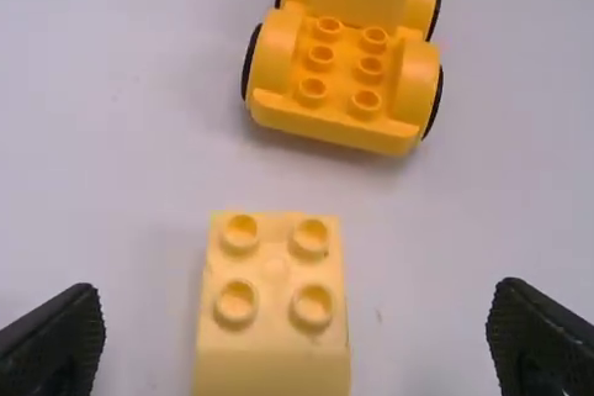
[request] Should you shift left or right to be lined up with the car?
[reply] Right, as far as I can tell.
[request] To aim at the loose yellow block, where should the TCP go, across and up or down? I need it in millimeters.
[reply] 6 millimeters to the left and 9 millimeters down.
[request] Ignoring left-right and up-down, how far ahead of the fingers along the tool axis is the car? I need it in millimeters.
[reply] Approximately 73 millimeters.
